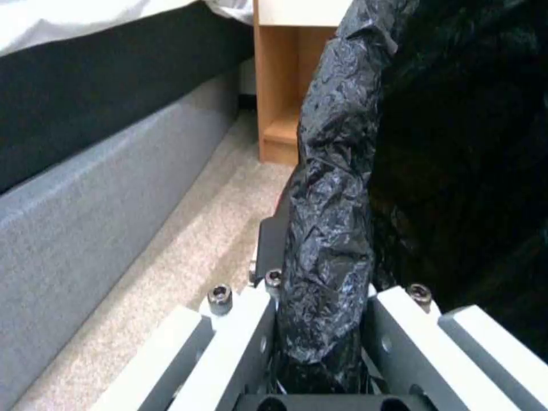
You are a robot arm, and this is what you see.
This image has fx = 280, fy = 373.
How far into the scene is pixel x=56, y=27, counting from the camera (m)? Digits only.
Answer: 0.32
How far into the scene is pixel x=44, y=38, counting from the camera (m)? Digits only.
Answer: 0.31
Compute the depth of pixel x=250, y=83 in camera coordinates. (in m) Digits only.
Answer: 1.10
How much distance separates the camera from pixel x=255, y=169 (m)? Digits only.
Answer: 0.78
Which one is closer to the lens, pixel x=90, y=71 or pixel x=137, y=275, in this image?
Answer: pixel x=90, y=71
Report the depth value at pixel x=160, y=250. (in m) Digits only.
Answer: 0.56
Estimate the real-world distance between pixel x=160, y=250 and pixel x=44, y=38. (in m) Digits only.
Answer: 0.32
